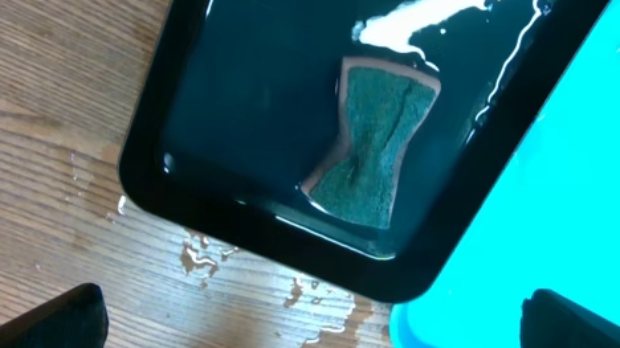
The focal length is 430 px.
[INFO] the spot at [221, 226] observed depth: 25 cm.
[INFO] distant one of the spot at [241, 277], the spot at [70, 37]: The spot at [241, 277].
[INFO] depth to the spot at [304, 147]: 26 cm.
[INFO] the spot at [592, 258] vs the spot at [81, 344] nearer: The spot at [81, 344].
[INFO] distance the spot at [70, 37] to the spot at [241, 277]: 18 cm.
[INFO] the spot at [599, 196] depth from viewpoint: 27 cm.
